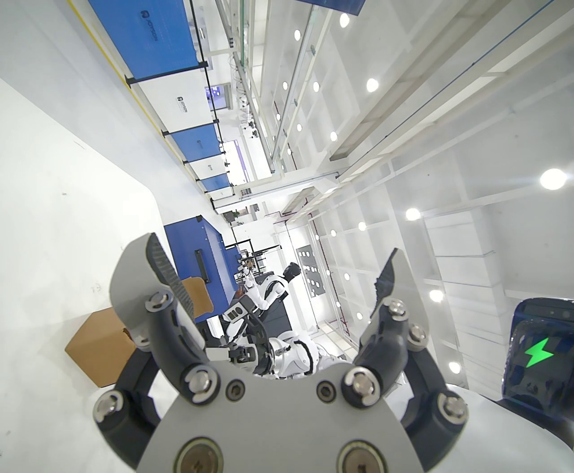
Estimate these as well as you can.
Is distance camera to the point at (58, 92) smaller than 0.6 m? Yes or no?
no

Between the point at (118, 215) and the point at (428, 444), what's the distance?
Approximately 0.62 m.

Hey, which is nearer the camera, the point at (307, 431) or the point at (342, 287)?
The point at (307, 431) is the nearer one.

